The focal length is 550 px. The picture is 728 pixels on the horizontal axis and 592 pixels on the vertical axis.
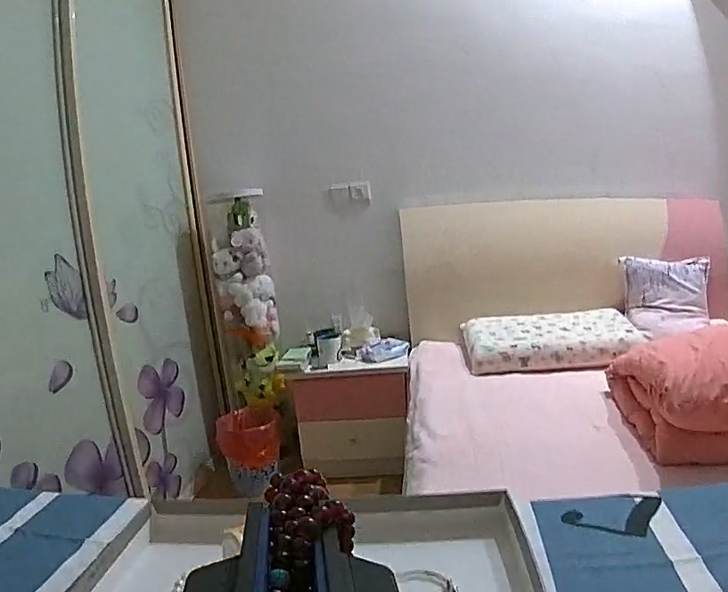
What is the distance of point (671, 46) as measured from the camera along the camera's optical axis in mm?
2069

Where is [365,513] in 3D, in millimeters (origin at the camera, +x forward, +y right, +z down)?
(441, 4, 182)

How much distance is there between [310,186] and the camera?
91.72 inches

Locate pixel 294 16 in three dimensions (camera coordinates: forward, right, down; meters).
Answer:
(2.240, -0.267, -1.268)

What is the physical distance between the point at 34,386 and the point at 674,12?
2942 mm

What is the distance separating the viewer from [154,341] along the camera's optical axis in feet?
6.228

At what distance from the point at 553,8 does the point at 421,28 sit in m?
0.610

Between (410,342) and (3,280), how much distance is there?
61.73 inches

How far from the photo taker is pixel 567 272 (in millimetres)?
2170

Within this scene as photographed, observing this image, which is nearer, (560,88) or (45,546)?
(45,546)

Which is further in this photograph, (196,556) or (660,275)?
(660,275)

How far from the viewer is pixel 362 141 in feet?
7.492

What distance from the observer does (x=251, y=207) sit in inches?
88.85

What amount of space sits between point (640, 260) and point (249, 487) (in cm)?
182.4

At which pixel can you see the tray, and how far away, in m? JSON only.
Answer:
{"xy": [536, 587], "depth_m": 0.308}

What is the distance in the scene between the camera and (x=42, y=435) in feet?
4.066

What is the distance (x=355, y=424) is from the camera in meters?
2.063

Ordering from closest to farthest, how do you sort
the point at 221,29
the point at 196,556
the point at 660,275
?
the point at 196,556
the point at 660,275
the point at 221,29
